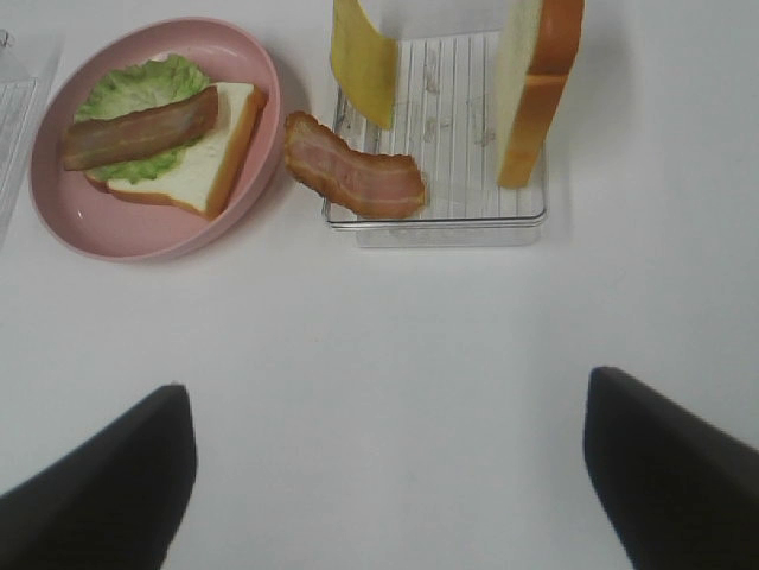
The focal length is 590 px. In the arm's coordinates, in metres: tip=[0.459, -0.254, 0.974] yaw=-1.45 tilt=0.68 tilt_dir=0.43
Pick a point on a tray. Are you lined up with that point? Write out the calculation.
Tray: pixel (444, 127)
Going straight down, the gripper lands at: (468, 426)
Offset right in the image ≈ -0.010 m
Offset up in the image ≈ 0.206 m
Image right, in the arm's axes = (cos(yaw), sin(yaw)) = (cos(-1.45), sin(-1.45)) = (0.121, -0.993)
Image up, in the arm's axes = (-sin(yaw), cos(yaw)) = (0.993, 0.121)
Move = offset right · image right + offset up · image up = -0.010 · (0.121, -0.993) + 0.206 · (0.993, 0.121) = (0.203, 0.035) m
New position = tip + move = (0.459, -0.254) + (0.203, 0.035) = (0.662, -0.219) m
Length of the move = √(0.203² + 0.035²) = 0.206 m
Lined up (within 0.02 m)? 0.206 ≥ 0.02, so no
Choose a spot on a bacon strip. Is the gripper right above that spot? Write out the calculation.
Bacon strip: pixel (375, 184)
Going straight down, the gripper lands at: (468, 426)
Offset right in the image ≈ -0.056 m
Offset up in the image ≈ 0.157 m
Image right, in the arm's axes = (cos(yaw), sin(yaw)) = (cos(-1.45), sin(-1.45)) = (0.121, -0.993)
Image up, in the arm's axes = (-sin(yaw), cos(yaw)) = (0.993, 0.121)
Move = offset right · image right + offset up · image up = -0.056 · (0.121, -0.993) + 0.157 · (0.993, 0.121) = (0.149, 0.075) m
New position = tip + move = (0.459, -0.254) + (0.149, 0.075) = (0.608, -0.179) m
Length of the move = √(0.149² + 0.075²) = 0.167 m
Lined up (within 0.02 m)? 0.167 ≥ 0.02, so no
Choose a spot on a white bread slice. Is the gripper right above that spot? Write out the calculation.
White bread slice: pixel (198, 184)
Going straight down, the gripper lands at: (468, 426)
Offset right in the image ≈ -0.182 m
Offset up in the image ≈ 0.165 m
Image right, in the arm's axes = (cos(yaw), sin(yaw)) = (cos(-1.45), sin(-1.45)) = (0.121, -0.993)
Image up, in the arm's axes = (-sin(yaw), cos(yaw)) = (0.993, 0.121)
Move = offset right · image right + offset up · image up = -0.182 · (0.121, -0.993) + 0.165 · (0.993, 0.121) = (0.142, 0.201) m
New position = tip + move = (0.459, -0.254) + (0.142, 0.201) = (0.601, -0.053) m
Length of the move = √(0.142² + 0.201²) = 0.246 m
Lined up (within 0.02 m)? 0.246 ≥ 0.02, so no
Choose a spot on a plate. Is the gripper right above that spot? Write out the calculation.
Plate: pixel (103, 226)
Going straight down, the gripper lands at: (468, 426)
Offset right in the image ≈ -0.268 m
Offset up in the image ≈ 0.147 m
Image right, in the arm's axes = (cos(yaw), sin(yaw)) = (cos(-1.45), sin(-1.45)) = (0.121, -0.993)
Image up, in the arm's axes = (-sin(yaw), cos(yaw)) = (0.993, 0.121)
Move = offset right · image right + offset up · image up = -0.268 · (0.121, -0.993) + 0.147 · (0.993, 0.121) = (0.114, 0.284) m
New position = tip + move = (0.459, -0.254) + (0.114, 0.284) = (0.573, 0.030) m
Length of the move = √(0.114² + 0.284²) = 0.306 m
Lined up (within 0.02 m)? 0.306 ≥ 0.02, so no
